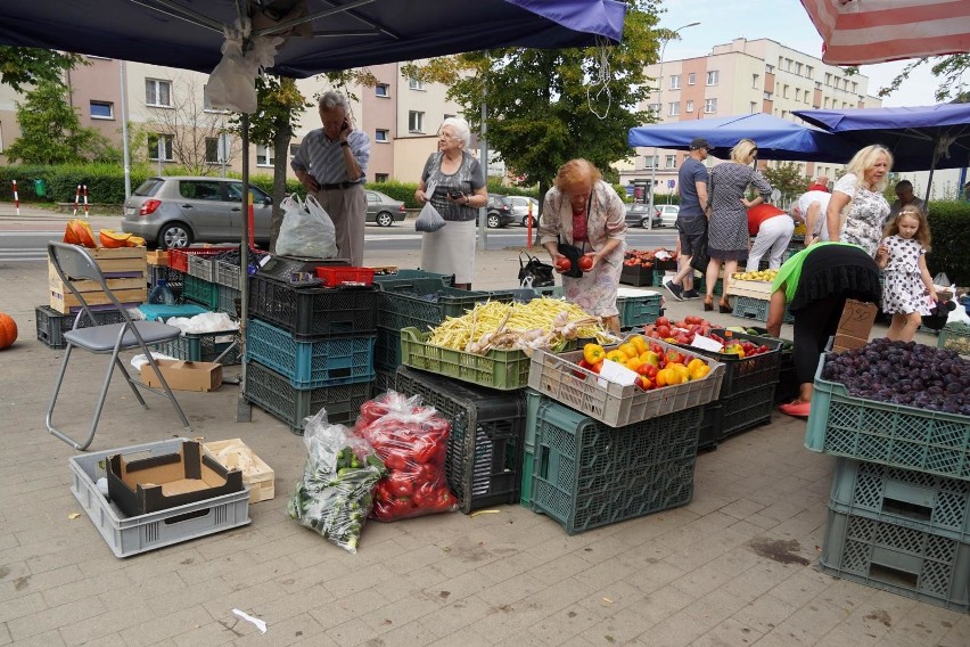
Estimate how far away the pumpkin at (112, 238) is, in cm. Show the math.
Edge pixels: (98, 237), (127, 242)
Physical size ≈ 28.2 cm
Apparent size = √((127 - 98)² + (242 - 237)²) = 29 px
Focal length ≈ 720 px
Distance = focal length · physical size / apparent size = 720 · 28.2 / 29 = 700.1 cm
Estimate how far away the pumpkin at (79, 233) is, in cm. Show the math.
Edge pixels: (62, 240), (95, 240)
Physical size ≈ 30.8 cm
Apparent size = 95 - 62 = 33 px
Distance = focal length · physical size / apparent size = 720 · 30.8 / 33 = 672.0 cm
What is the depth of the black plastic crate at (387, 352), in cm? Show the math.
Edge pixels: (388, 327), (386, 371)
Physical size ≈ 31.5 cm
Apparent size = √((388 - 386)² + (371 - 327)²) = 44 px
Distance = focal length · physical size / apparent size = 720 · 31.5 / 44 = 515.5 cm
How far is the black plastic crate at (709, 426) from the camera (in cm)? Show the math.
Edge pixels: (713, 401), (708, 451)
Physical size ≈ 34.4 cm
Apparent size = √((713 - 708)² + (451 - 401)²) = 50 px
Distance = focal length · physical size / apparent size = 720 · 34.4 / 50 = 495.4 cm
